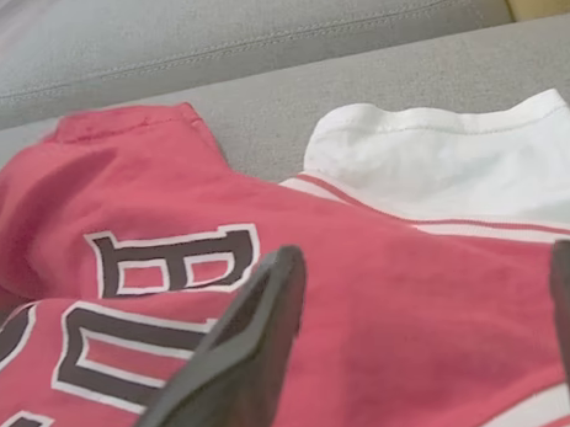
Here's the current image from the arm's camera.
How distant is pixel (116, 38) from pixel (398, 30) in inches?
11.1 inches
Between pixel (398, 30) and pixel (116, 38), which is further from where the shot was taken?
pixel (116, 38)
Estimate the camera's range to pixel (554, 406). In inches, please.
4.6 inches
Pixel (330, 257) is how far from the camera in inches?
6.2 inches
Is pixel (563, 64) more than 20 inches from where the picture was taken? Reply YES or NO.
NO
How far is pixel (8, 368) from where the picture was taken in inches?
7.2 inches
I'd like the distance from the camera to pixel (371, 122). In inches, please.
10.4 inches
